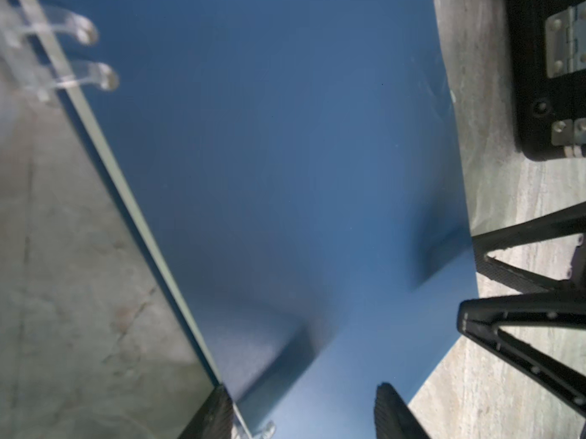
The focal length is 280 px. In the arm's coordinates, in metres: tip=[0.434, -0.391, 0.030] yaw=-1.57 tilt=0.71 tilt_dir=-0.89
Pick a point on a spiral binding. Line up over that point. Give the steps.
Spiral binding: at (9, 22)
Going straight down, the gripper lands at: (282, 372)
Offset right in the picture ≈ -0.070 m
Offset up in the picture ≈ 0.095 m
Picture right, in the arm's axes = (cos(yaw), sin(yaw)) = (cos(-1.57), sin(-1.57)) = (0.001, -1.000)
Picture up, in the arm's axes = (-sin(yaw), cos(yaw)) = (1.000, 0.001)
Move = offset right × picture right + offset up × picture up = -0.070 × (0.001, -1.000) + 0.095 × (1.000, 0.001) = (0.095, 0.070) m
Goal = tip + move = (0.434, -0.391) + (0.095, 0.070) = (0.529, -0.321) m
Distance to move = √(0.095² + 0.070²) = 0.118 m
Lined up to begin with (within 0.02 m)? 0.118 ≥ 0.02, so no
